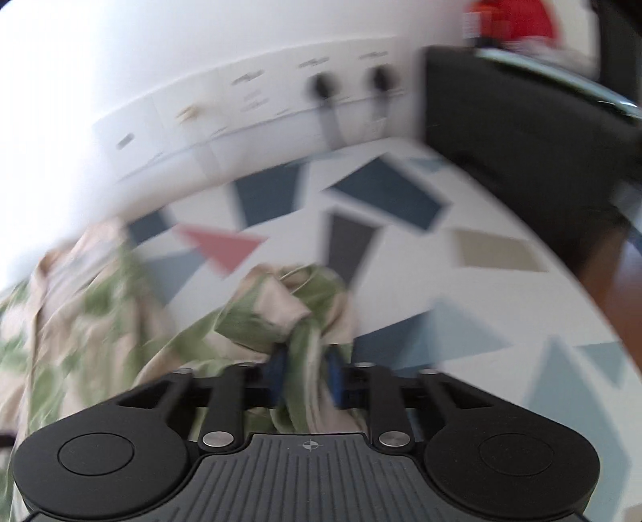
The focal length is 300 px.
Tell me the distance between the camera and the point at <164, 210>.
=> about 38.5cm
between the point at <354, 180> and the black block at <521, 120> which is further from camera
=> the point at <354, 180>
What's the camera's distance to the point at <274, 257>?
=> about 27.7cm
